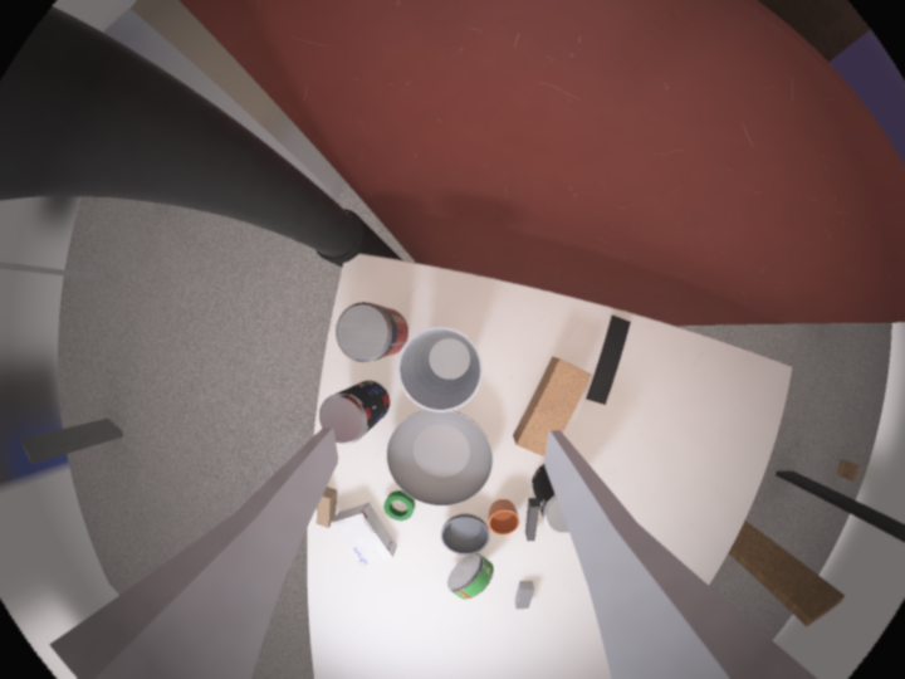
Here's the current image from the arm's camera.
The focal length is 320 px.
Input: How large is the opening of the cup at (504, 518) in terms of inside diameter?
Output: 4.5 centimetres
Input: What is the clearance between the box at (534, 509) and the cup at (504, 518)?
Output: 1.8 centimetres
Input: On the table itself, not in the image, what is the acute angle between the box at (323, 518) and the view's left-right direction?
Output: 79°
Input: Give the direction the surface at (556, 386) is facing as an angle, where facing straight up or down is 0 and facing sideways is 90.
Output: 1°
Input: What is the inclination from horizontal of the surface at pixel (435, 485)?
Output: 33°
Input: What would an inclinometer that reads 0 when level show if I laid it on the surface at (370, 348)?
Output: 1°
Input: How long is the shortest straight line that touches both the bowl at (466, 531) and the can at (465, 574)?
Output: 1.1 centimetres
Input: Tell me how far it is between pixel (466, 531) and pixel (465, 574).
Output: 7.7 centimetres
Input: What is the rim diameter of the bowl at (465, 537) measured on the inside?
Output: 7.4 centimetres
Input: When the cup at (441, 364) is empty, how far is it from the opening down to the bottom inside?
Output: 13.8 centimetres
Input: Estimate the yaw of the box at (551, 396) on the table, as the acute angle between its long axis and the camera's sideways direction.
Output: 65°
